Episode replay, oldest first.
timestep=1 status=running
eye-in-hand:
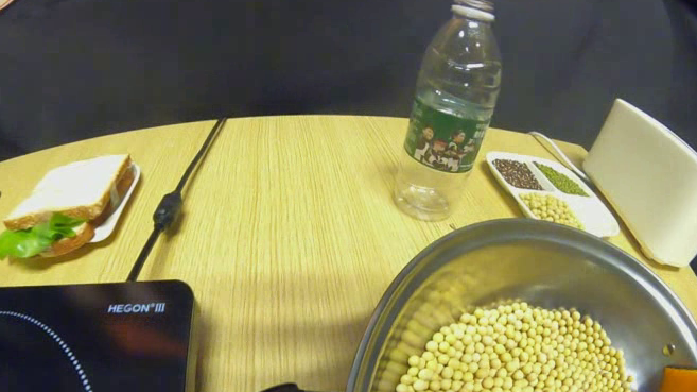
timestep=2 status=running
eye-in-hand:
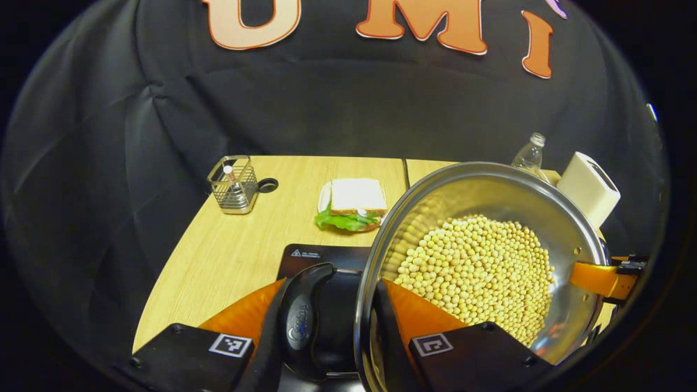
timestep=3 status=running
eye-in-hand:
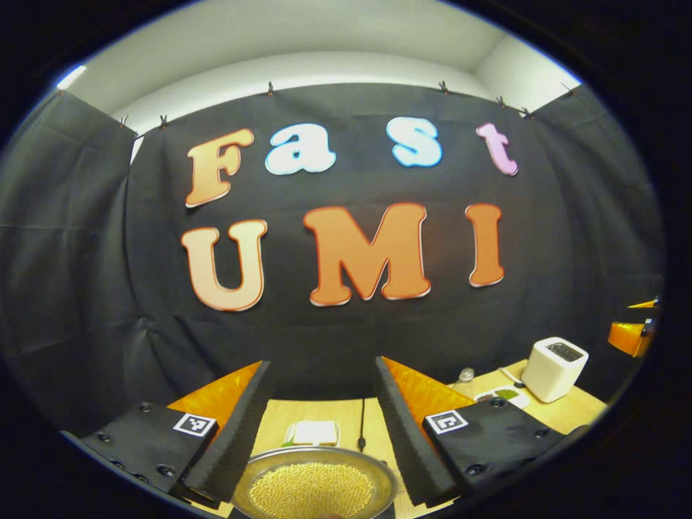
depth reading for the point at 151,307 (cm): 53
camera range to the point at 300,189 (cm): 54
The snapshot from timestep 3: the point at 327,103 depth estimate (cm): 53
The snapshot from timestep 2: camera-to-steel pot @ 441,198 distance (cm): 19
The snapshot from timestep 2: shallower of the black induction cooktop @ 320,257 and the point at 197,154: black induction cooktop @ 320,257
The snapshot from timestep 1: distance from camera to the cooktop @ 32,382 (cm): 9
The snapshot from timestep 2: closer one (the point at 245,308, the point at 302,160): point at 245,308
